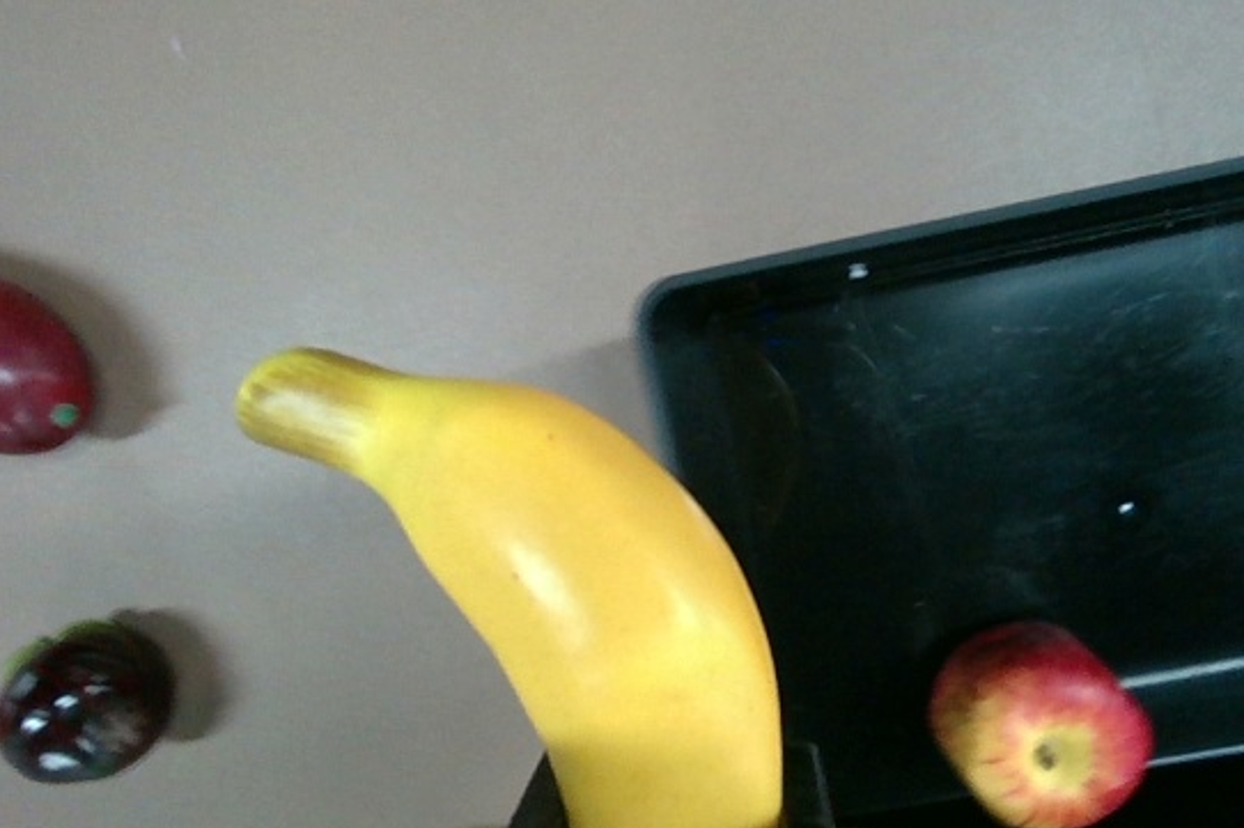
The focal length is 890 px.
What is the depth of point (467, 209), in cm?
34.4
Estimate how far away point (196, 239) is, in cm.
35.3
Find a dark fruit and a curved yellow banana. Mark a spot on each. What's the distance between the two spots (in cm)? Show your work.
Dark fruit: pixel (83, 707), depth: about 34.4 cm
Curved yellow banana: pixel (595, 579), depth: about 12.9 cm
Offset across the image: about 24.6 cm
Depth offset = 34.4 - 12.9 = 21.5 cm
Total distance = sqrt(offset across the image^2 + depth offset^2) = sqrt(24.6^2 + 21.5^2) = 32.7 cm
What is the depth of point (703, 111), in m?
0.332
